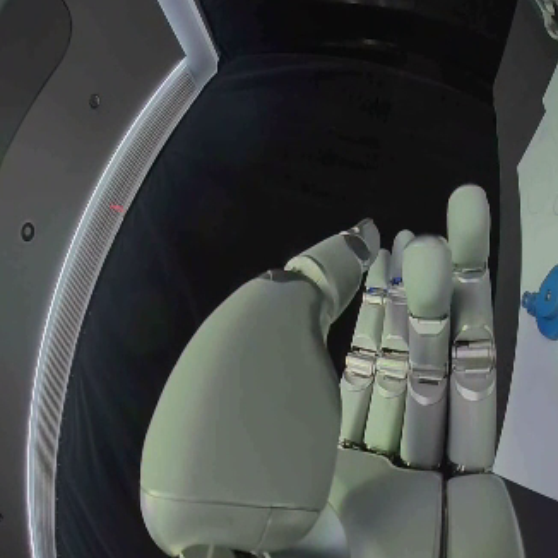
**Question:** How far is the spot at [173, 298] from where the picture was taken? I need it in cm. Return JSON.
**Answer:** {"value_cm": 98.3}

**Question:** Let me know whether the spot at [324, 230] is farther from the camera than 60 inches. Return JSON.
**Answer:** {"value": false}

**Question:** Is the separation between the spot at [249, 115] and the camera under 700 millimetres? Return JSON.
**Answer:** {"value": false}

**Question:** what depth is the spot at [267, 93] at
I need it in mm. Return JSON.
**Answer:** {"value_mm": 1212}

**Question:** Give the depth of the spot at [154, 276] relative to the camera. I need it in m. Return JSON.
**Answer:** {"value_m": 1.078}

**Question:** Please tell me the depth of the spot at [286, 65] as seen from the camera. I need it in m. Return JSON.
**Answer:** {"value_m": 1.252}

